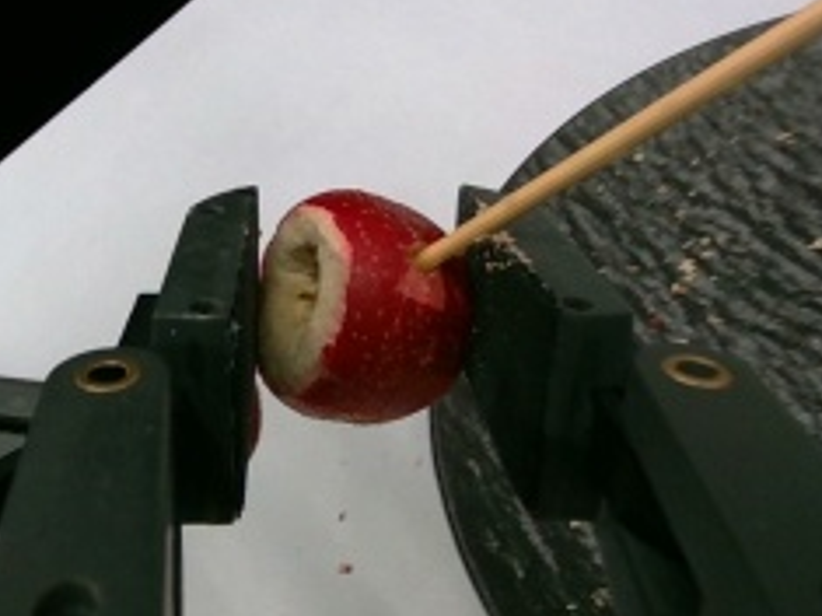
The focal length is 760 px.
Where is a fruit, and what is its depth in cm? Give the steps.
Pixel: (365, 320)
Opposite edges: (365, 194), (365, 421)
Span in pixels = 421 − 194 = 227 px
Physical span ≈ 2.9 cm
Depth = focal length × physical span / span in pixels = 760 × 2.9 / 227 = 9.7 cm
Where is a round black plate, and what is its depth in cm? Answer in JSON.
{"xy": [816, 232], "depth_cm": 18.8}
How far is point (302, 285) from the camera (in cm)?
9.7
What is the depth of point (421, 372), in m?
0.094
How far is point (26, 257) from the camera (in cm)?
39.5
